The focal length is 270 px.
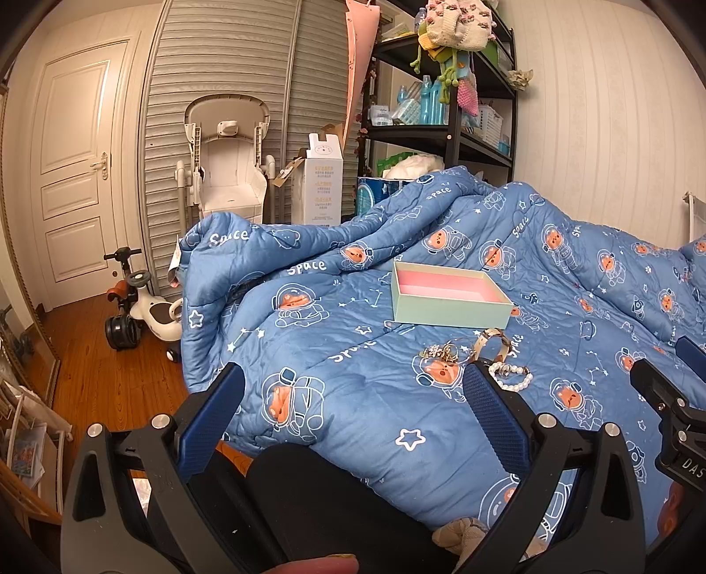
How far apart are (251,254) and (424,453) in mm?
371

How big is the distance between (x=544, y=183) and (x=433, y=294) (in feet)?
4.239

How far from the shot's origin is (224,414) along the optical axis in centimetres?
8.6

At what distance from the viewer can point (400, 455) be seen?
20.2 centimetres

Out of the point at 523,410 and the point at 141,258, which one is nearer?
the point at 523,410

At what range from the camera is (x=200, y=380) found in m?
0.354

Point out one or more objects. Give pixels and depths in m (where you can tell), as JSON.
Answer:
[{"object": "gold watch", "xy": [492, 342]}, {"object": "blue space-print quilt", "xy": [353, 375], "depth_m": 0.288}, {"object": "ride-on toy", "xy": [141, 304], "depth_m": 1.103}, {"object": "pearl bracelet", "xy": [516, 379]}, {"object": "black shelf rack", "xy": [453, 140], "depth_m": 0.804}]

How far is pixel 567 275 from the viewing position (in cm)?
53.6

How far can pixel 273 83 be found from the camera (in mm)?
1251

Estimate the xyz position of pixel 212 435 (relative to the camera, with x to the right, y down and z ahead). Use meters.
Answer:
(-0.048, 0.052, 0.075)

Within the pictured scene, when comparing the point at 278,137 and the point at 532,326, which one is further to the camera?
the point at 278,137

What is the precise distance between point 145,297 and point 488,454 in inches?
61.12

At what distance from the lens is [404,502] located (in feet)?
0.577

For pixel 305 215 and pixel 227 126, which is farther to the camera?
pixel 227 126

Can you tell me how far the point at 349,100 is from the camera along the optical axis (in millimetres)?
839

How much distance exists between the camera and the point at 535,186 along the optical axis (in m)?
1.227

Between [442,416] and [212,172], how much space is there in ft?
4.825

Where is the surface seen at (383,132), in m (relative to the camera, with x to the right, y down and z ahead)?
(0.136, -0.652, 1.026)
